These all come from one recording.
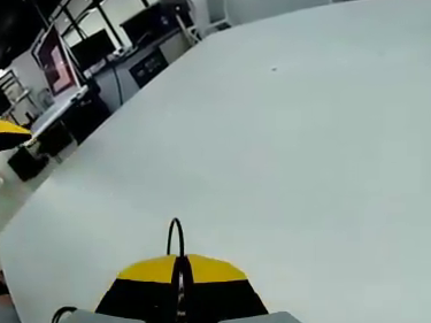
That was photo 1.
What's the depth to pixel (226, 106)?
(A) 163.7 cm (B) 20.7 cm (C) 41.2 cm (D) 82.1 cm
C
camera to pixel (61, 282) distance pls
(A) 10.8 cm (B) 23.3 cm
B
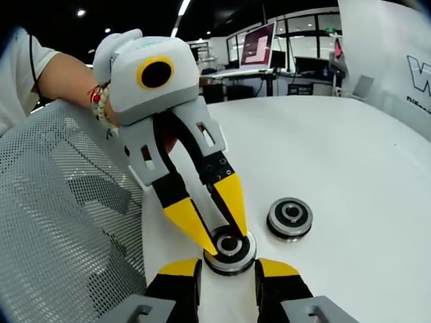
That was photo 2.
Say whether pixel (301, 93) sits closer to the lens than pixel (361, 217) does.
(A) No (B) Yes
A
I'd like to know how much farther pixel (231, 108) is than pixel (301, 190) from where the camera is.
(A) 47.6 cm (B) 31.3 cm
B
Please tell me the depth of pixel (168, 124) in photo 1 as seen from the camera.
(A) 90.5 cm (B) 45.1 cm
B
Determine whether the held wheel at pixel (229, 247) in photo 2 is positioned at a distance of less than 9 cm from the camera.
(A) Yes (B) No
B
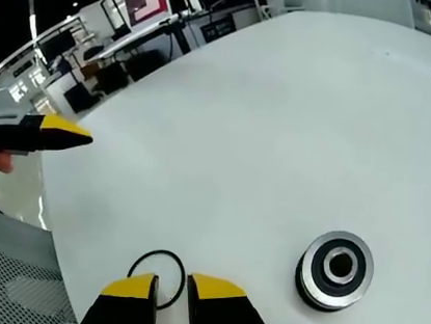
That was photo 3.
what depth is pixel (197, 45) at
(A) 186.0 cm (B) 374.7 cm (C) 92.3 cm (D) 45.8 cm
A
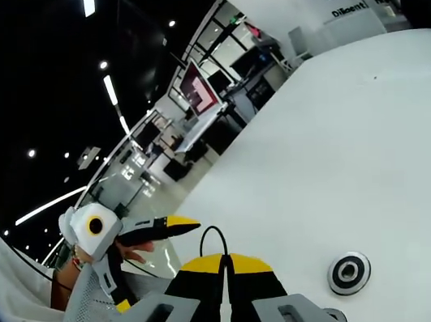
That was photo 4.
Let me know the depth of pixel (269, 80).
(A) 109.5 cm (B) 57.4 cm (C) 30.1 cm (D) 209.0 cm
D
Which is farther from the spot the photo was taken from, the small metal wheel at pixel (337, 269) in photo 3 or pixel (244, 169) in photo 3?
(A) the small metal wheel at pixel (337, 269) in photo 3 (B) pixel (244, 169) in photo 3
B
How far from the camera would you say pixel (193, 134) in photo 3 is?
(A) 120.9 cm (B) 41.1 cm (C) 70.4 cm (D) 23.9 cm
D
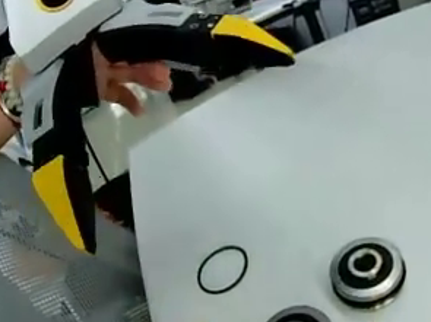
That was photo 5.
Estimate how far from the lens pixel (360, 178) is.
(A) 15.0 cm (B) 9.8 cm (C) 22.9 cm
C
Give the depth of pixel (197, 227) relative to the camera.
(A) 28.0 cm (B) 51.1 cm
A
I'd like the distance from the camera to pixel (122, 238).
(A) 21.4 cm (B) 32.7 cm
B
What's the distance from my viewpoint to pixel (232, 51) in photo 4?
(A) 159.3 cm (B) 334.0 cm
B
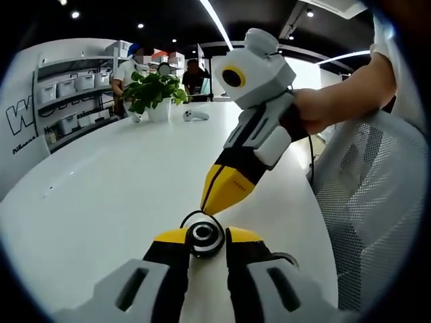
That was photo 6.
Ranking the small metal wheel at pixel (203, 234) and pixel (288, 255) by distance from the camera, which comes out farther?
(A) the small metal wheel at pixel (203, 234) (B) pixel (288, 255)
A
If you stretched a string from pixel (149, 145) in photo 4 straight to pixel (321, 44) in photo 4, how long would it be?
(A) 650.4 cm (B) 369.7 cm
B
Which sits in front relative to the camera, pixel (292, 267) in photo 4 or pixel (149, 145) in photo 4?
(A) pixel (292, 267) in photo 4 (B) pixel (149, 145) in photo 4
A
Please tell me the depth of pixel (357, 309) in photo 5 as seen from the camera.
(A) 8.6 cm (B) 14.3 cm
B
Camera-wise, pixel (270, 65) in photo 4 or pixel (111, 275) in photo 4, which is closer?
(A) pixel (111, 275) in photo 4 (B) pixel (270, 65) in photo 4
A
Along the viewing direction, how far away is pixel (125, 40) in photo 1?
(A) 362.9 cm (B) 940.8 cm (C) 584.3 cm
A
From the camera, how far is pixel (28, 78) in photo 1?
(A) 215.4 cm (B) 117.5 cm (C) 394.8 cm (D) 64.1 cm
C
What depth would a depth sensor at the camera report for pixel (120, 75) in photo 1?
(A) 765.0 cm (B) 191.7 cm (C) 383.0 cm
B
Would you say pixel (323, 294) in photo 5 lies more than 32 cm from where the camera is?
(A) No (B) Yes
A
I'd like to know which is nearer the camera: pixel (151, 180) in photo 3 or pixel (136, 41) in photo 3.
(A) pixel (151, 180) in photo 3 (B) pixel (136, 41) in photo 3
A
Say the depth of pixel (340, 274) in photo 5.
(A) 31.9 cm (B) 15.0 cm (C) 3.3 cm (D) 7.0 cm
B
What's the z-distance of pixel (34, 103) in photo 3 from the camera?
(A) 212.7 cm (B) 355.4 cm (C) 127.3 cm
B
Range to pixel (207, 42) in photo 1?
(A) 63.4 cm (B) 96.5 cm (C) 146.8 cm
B
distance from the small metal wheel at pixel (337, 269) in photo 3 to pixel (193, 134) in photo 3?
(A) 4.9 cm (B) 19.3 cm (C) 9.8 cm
B
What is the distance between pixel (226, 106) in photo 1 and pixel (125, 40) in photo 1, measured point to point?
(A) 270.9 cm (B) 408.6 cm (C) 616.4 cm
B
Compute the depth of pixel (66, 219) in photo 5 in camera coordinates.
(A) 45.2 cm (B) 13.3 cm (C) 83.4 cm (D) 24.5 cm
B
